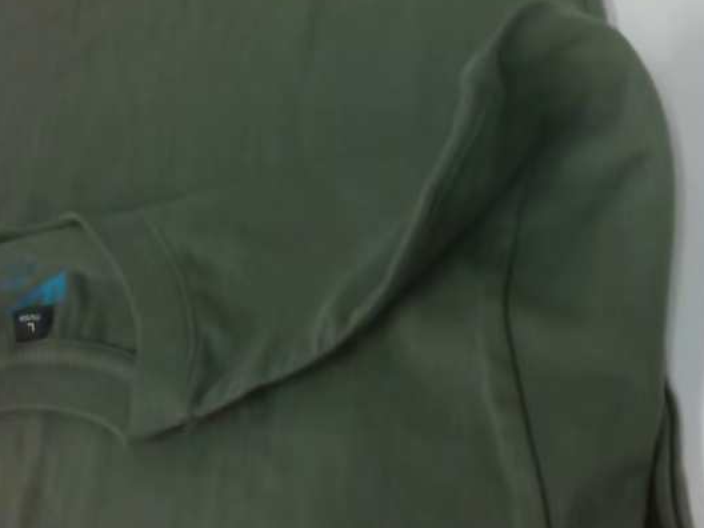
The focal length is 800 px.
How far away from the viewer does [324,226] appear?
29.6cm

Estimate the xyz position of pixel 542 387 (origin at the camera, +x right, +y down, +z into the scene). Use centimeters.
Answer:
(5.5, 3.6, 23.1)

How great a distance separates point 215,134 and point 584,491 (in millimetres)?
209

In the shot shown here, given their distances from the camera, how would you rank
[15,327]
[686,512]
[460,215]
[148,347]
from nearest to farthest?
[686,512] < [460,215] < [148,347] < [15,327]

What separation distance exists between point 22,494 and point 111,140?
157mm

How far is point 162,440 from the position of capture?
296 millimetres

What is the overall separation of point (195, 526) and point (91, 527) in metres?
0.048

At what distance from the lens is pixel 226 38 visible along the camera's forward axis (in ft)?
1.185

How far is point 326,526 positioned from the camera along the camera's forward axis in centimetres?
25.2

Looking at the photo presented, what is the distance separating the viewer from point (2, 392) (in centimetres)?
34.7

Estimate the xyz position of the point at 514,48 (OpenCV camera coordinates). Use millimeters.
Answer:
(44, -59, 223)

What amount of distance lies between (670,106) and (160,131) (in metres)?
0.212

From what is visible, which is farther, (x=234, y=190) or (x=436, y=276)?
(x=234, y=190)

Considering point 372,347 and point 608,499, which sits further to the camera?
point 372,347

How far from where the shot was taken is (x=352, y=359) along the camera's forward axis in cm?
26.9

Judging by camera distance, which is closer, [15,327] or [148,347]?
[148,347]

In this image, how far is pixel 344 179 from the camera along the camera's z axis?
11.82 inches

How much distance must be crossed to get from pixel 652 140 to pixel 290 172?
141mm

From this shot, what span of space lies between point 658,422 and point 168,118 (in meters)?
0.242

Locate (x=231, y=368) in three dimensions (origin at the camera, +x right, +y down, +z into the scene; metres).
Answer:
(-0.044, 0.038, 0.293)

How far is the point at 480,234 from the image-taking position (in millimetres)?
255

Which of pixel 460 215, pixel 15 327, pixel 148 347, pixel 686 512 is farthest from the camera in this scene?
pixel 15 327

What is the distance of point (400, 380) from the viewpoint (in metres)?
0.254
